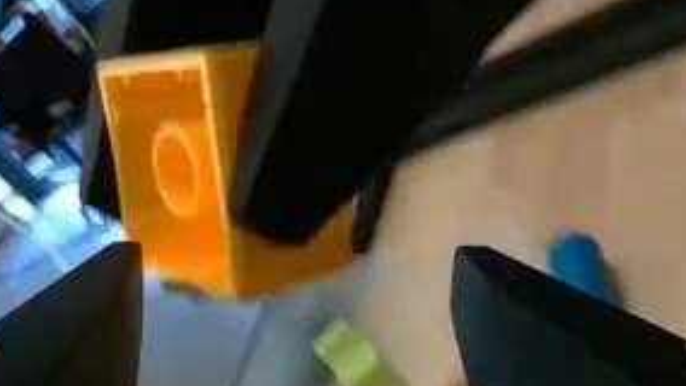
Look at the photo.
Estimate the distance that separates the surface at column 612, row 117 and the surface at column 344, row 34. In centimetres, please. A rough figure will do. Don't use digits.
fifty-three centimetres

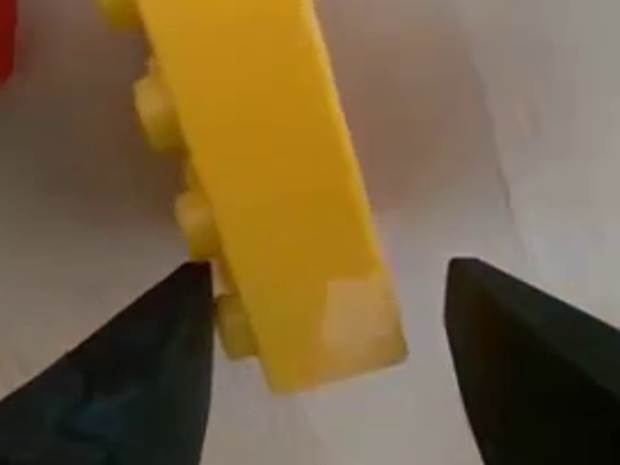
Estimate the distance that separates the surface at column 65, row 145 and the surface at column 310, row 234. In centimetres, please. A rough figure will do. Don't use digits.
five centimetres

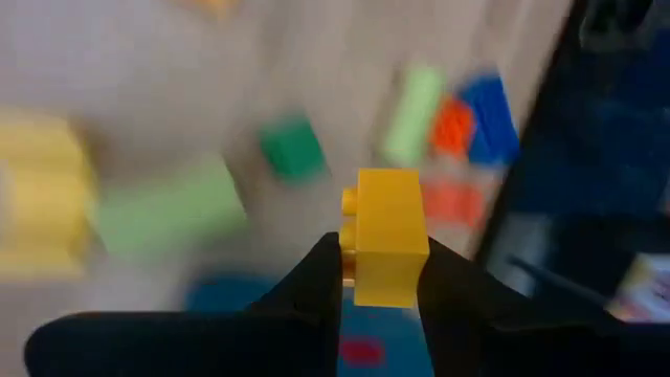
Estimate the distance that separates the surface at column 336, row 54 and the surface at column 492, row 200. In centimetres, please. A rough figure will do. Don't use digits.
nineteen centimetres

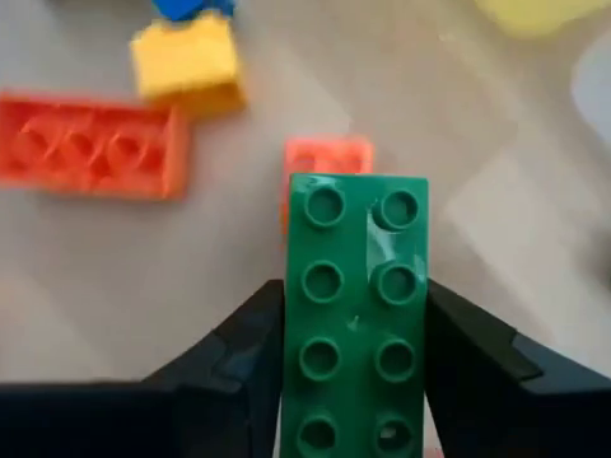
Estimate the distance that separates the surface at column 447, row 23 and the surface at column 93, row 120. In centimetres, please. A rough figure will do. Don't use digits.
fourteen centimetres

